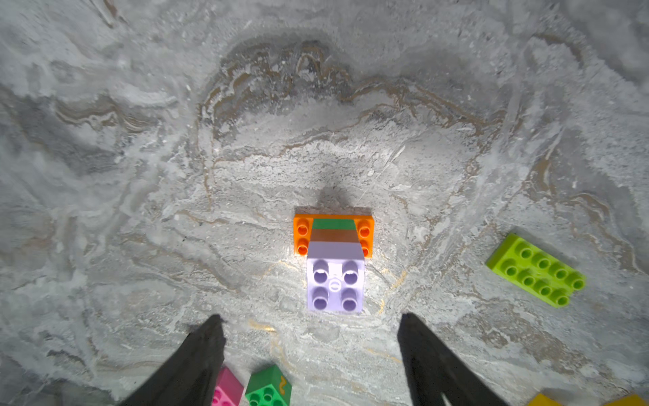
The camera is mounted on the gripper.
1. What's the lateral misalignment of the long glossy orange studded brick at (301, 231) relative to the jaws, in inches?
left by 0.5 inches
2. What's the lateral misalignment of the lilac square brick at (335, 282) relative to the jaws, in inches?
right by 0.4 inches
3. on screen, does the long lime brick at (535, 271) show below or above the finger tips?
above
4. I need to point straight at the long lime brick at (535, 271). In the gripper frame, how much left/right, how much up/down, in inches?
right by 6.8 inches and down by 1.6 inches
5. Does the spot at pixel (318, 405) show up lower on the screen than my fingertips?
yes
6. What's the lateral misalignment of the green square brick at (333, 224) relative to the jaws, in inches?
right by 0.5 inches
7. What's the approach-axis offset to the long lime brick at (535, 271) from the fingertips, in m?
about 0.075 meters
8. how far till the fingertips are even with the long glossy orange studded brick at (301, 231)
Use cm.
about 8.6 centimeters
